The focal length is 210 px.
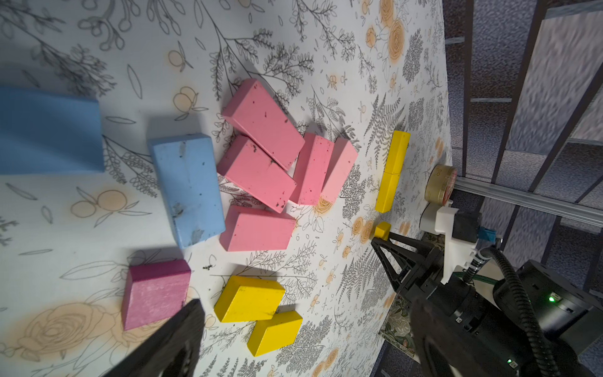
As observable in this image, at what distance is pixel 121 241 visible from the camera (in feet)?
0.384

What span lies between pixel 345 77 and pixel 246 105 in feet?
0.400

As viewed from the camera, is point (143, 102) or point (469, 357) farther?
point (143, 102)

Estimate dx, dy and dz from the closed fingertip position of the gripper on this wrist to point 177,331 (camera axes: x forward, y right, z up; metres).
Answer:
(-0.018, -0.046, 0.001)

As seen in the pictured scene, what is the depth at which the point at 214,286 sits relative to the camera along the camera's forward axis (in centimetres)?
16.9

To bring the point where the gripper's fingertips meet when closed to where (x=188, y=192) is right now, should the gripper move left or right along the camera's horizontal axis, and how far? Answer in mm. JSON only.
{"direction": "left", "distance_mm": 66}

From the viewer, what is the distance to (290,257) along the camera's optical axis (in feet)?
0.746

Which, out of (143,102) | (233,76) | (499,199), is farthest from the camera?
(499,199)

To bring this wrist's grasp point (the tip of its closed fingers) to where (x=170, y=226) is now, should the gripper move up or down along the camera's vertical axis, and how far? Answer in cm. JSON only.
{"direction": "up", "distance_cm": 2.7}

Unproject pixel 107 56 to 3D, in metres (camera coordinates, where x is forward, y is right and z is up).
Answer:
(0.094, -0.088, 0.055)

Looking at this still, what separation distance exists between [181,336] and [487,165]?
846 mm

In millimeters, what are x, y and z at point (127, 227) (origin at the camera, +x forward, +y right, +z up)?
(117, -98, -21)

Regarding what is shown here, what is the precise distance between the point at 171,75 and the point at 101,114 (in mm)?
36

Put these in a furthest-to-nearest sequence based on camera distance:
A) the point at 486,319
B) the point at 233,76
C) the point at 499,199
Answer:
the point at 499,199
the point at 486,319
the point at 233,76

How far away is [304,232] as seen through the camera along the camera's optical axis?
23.3 centimetres

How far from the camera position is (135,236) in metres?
0.121

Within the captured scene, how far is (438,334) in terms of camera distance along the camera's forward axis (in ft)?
0.232

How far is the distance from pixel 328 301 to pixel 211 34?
32.6 cm

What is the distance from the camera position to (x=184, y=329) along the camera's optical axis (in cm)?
8.2

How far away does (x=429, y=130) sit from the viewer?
43.1 centimetres

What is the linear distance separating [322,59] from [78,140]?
6.58 inches

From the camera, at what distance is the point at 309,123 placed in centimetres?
19.2

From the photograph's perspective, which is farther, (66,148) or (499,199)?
(499,199)

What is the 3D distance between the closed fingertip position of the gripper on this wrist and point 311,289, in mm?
194

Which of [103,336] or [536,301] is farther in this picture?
[536,301]

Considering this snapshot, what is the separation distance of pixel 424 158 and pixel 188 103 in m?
0.467

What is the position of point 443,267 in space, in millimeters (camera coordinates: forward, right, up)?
(296, 194, -105)
